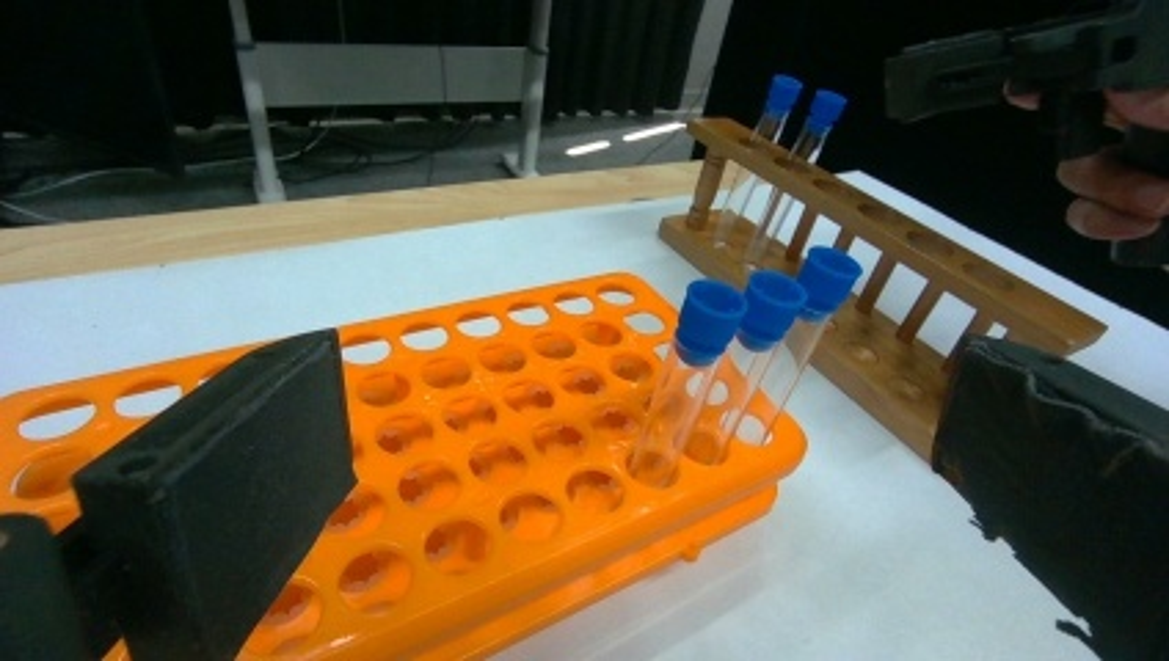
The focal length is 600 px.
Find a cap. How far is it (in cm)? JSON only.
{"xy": [776, 296], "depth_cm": 16.4}
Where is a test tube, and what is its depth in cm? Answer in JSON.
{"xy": [712, 307], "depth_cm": 16.0}
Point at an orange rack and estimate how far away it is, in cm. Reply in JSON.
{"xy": [497, 524], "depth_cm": 17.0}
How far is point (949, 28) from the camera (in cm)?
101.0
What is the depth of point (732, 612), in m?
0.212
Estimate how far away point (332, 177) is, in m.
1.749
